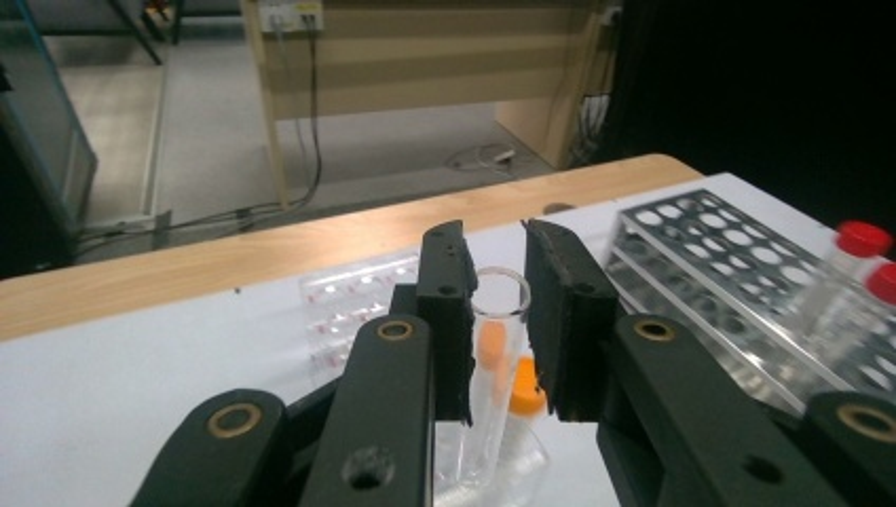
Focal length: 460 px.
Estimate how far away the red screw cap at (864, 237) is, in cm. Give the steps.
True span ≈ 1.9 cm
Endpoints: (864, 222), (864, 256)
Apparent span = 256 - 222 = 34 px
Distance = focal length × true span / apparent span = 460 × 1.9 / 34 = 25.7 cm
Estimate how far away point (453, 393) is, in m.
0.083
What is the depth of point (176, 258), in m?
0.422
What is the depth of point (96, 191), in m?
1.668
